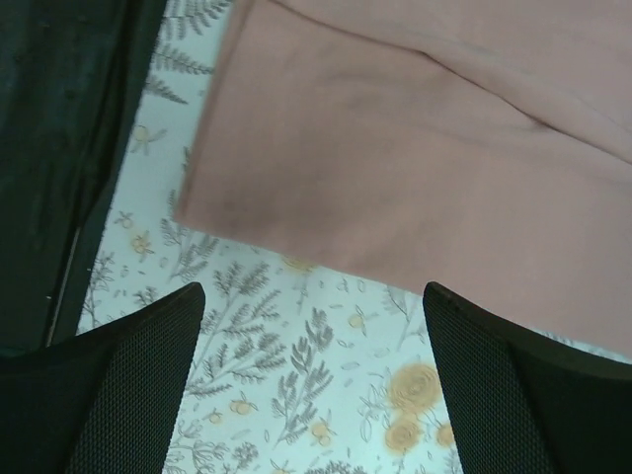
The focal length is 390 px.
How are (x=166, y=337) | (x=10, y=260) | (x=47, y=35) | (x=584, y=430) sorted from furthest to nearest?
(x=10, y=260) → (x=47, y=35) → (x=166, y=337) → (x=584, y=430)

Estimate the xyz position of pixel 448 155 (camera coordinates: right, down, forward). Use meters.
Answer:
(0.086, -0.056, 0.251)

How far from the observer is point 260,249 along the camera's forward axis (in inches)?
9.59

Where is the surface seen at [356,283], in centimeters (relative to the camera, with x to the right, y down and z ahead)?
(2.7, 2.9, 26.2)

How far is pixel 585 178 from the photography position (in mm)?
274

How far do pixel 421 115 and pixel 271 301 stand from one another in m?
0.152

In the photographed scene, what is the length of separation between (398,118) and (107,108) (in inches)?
6.60

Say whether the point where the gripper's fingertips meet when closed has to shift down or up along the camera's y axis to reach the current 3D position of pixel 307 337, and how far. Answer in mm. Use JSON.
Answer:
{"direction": "down", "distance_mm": 46}

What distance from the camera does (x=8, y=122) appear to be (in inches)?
7.98

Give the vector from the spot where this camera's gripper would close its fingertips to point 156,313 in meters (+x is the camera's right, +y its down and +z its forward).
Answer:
(-0.044, 0.001, -0.041)

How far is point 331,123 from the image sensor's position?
233 mm

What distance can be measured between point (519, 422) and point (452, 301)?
0.046 meters

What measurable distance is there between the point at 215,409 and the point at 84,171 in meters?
0.174

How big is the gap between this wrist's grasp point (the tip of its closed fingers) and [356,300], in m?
0.121

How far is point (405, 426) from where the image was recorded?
29.8cm

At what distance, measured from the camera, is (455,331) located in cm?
11.5

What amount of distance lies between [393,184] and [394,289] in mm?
73

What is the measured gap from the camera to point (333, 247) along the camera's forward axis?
0.828 feet

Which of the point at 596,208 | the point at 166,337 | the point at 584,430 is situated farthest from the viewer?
the point at 596,208

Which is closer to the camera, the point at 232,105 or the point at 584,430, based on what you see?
the point at 584,430

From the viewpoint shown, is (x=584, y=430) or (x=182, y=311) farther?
(x=182, y=311)

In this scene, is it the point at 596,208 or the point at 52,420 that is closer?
the point at 52,420

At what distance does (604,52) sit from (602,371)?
0.277 m

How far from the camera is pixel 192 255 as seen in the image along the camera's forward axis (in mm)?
237

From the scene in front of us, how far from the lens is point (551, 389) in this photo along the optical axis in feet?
0.224

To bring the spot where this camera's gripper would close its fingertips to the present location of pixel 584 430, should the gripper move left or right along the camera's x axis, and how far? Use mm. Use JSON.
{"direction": "right", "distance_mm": 43}

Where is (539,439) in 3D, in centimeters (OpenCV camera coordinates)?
(4.2, 3.7, 7.2)
